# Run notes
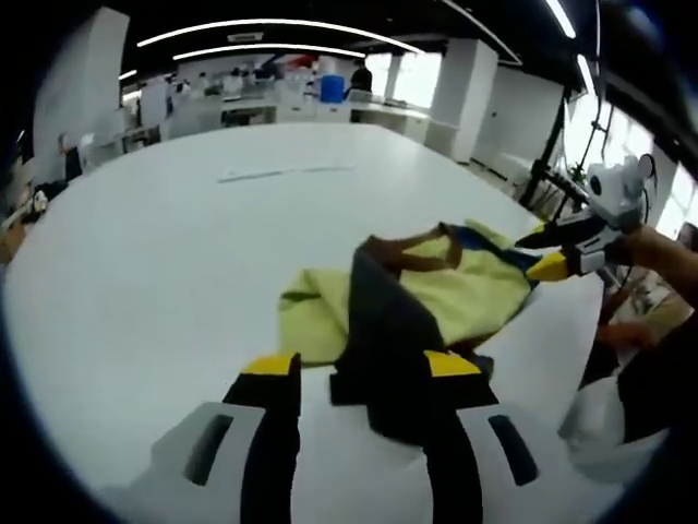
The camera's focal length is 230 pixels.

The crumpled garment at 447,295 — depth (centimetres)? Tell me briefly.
Estimated at 21.1 cm.
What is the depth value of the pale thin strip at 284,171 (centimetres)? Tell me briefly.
Somewhere near 42.2 cm.
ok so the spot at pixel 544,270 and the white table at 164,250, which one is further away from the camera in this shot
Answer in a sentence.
The white table at 164,250 is more distant.
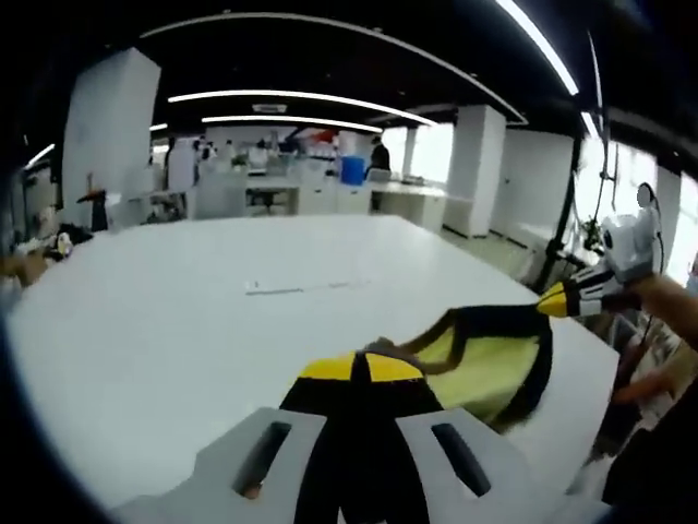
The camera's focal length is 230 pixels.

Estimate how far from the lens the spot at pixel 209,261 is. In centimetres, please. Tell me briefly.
52.4 cm or so.
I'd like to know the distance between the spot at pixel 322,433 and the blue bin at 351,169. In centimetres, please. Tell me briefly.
Best guess: 273.1 cm.
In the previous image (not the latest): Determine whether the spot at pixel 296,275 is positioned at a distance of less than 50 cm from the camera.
yes
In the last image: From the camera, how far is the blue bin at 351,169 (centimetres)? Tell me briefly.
Close to 256.3 cm.
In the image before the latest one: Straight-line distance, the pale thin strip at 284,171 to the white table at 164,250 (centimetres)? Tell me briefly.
Roughly 27.9 cm in a straight line.
